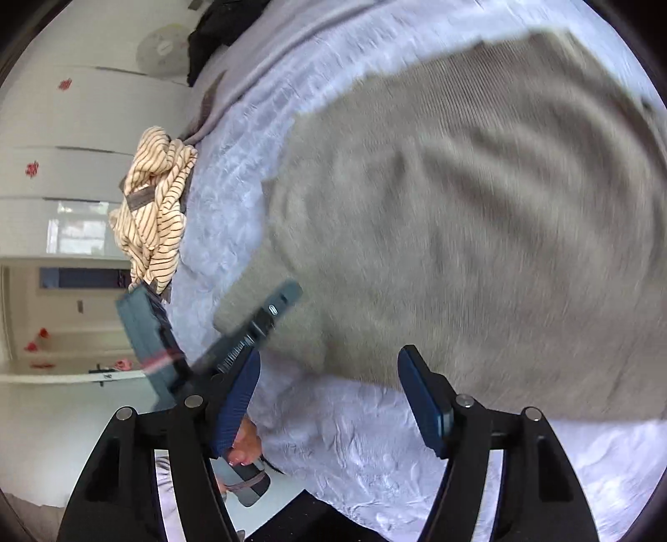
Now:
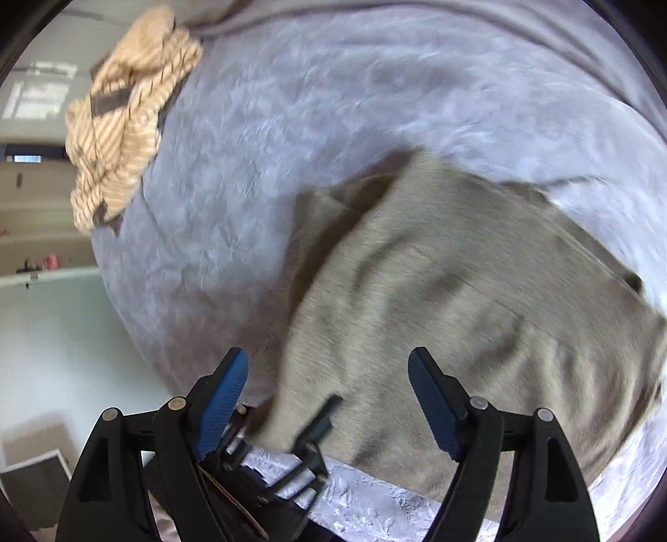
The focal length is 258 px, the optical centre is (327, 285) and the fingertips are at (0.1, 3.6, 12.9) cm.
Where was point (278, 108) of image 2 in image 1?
[242, 156]
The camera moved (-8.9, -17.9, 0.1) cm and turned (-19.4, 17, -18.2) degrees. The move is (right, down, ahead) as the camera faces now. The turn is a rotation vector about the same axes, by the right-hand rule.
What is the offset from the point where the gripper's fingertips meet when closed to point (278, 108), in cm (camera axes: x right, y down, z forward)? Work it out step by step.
Match in image 1: (242, 156)
Lens distortion: too large to triangulate
Estimated depth ≈ 23.6 cm
Right of the camera ≈ -5.5 cm
Down from the camera ≈ -19.9 cm
Offset = (right, down, depth) − fingertips = (-5.5, -19.9, 23.6) − (0.1, 3.6, 12.9) = (-5.6, -23.5, 10.7) cm
Would the fingertips close on that exact spot? no
